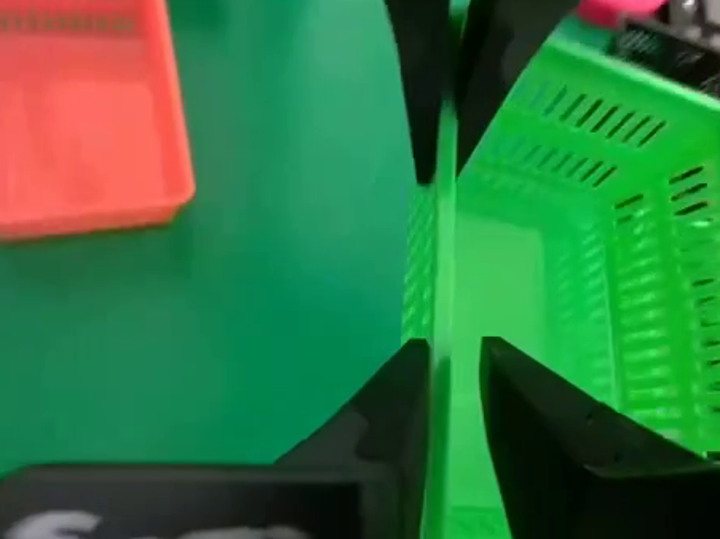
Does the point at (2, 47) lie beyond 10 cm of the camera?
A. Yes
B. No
A. Yes
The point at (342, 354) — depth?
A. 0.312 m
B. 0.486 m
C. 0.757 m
A. 0.312 m
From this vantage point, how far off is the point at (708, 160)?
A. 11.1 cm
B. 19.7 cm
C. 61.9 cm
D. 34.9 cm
B. 19.7 cm
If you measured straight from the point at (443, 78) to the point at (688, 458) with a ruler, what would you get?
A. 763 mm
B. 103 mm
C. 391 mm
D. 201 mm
B. 103 mm
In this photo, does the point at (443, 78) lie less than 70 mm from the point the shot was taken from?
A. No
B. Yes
A. No
